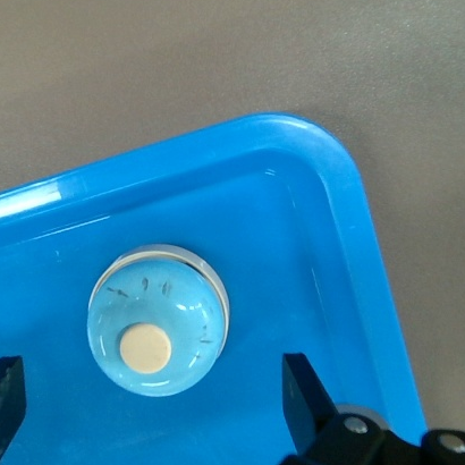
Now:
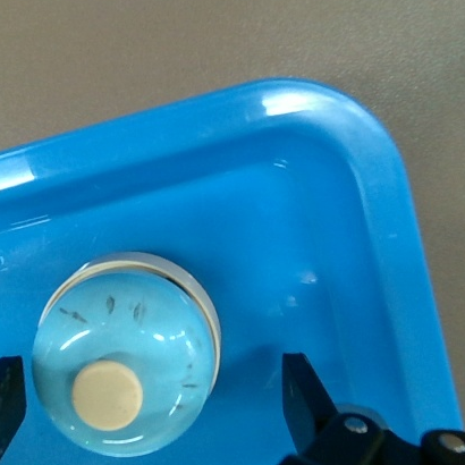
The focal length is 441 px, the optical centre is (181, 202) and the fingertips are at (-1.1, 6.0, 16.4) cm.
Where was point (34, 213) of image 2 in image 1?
[81, 217]
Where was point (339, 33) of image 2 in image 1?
[314, 68]
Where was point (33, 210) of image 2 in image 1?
[79, 215]
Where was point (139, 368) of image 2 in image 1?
[168, 329]
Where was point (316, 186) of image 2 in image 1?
[298, 190]
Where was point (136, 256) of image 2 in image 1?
[162, 247]
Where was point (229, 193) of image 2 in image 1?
[232, 197]
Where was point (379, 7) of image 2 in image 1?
[345, 47]
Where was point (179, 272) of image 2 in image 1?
[195, 259]
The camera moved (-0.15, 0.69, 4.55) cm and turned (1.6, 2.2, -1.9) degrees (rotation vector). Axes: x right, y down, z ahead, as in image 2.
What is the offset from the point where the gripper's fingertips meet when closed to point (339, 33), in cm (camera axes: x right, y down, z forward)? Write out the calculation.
In image 1: (314, 68)
Lens distortion: small
With the camera's turn undone = (314, 68) rotated by (-1.6, -2.2, 1.9) degrees = (299, 87)
Parallax in y = 87 − 33 = 54 px
Pixels from centre = 87 − 202 = -115 px
Depth = (focal length × move down − pixels from centre × move ahead) ÷ parallax = (441 × 0.69 − (-115) × 4.55) ÷ 54 = (304.29 − (-523.25)) ÷ 54 = 827.54 ÷ 54 = 15.3 cm
Right of the camera = (x − centre x) × depth ÷ focal length = (339 − 181) × 15.3 ÷ 441 = 5.5 cm
Down from the camera = (y − centre y) × depth ÷ focal length = (33 − 202) × 15.3 ÷ 441 = -5.9 cm
Offset = (right, down, depth) − fingertips = (5.5, -5.9, 15.3) − (-1.1, 6.0, 16.4) = (6.6, -11.9, -1.1) cm
Is that point where the fingertips would close? no
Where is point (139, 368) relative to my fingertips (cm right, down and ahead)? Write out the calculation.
In image 1: (168, 329)
Lens distortion: small
With the camera's turn undone = (168, 329) rotated by (-1.6, -2.2, 1.9) degrees = (146, 342)
Parallax in y = 342 − 368 = -26 px
Pixels from centre = 342 − 202 = 140 px
Depth = (focal length × move down − pixels from centre × move ahead) ÷ parallax = (441 × 0.69 − 140 × 4.55) ÷ (-26) = (304.29 − 637) ÷ (-26) = -332.71 ÷ (-26) = 12.8 cm
Right of the camera = (x − centre x) × depth ÷ focal length = (139 − 181) × 12.8 ÷ 441 = -1.2 cm
Down from the camera = (y − centre y) × depth ÷ focal length = (368 − 202) × 12.8 ÷ 441 = 4.8 cm
Offset = (right, down, depth) − fingertips = (-1.2, 4.8, 12.8) − (-1.1, 6.0, 16.4) = (-0.1, -1.2, -3.6) cm
Is that point where the fingertips would close? maybe
